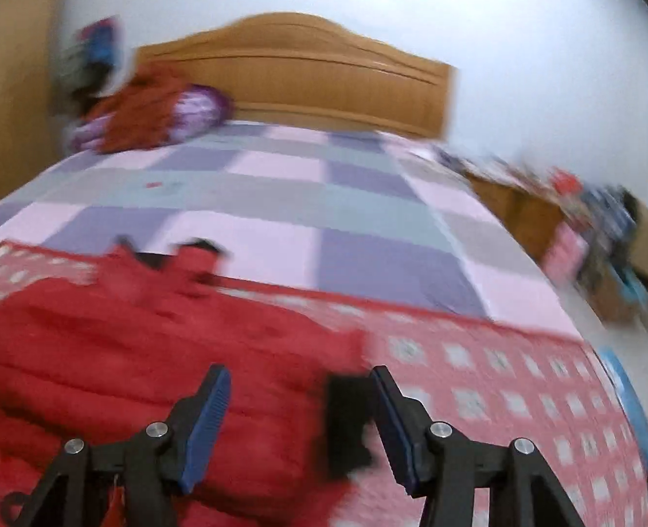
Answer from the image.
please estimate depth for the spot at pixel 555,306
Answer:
22.8 in
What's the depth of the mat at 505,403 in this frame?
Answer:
13.0 in
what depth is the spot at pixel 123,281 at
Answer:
12.7 in
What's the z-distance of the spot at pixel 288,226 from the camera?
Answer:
24.6 in
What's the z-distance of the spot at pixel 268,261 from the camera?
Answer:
20.1 in
